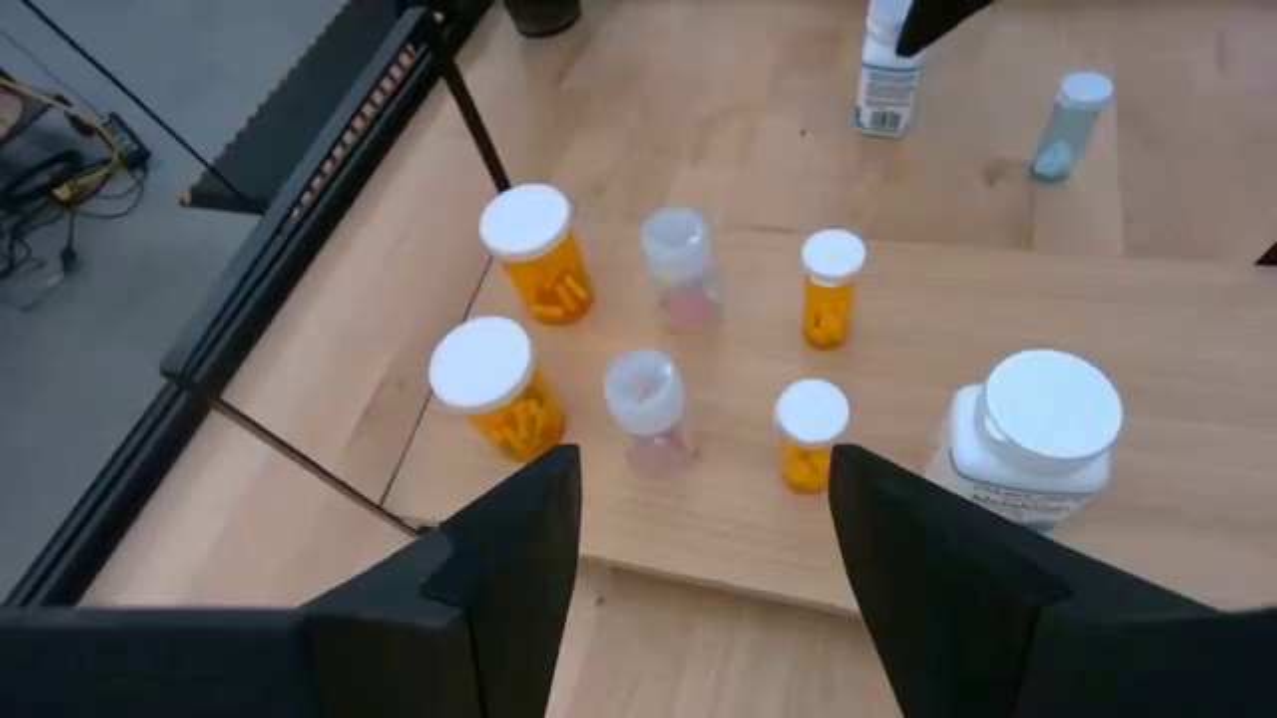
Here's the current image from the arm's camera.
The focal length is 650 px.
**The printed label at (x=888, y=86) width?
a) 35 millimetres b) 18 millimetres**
a)

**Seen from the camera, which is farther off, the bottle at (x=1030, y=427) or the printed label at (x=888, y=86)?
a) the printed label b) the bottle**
a)

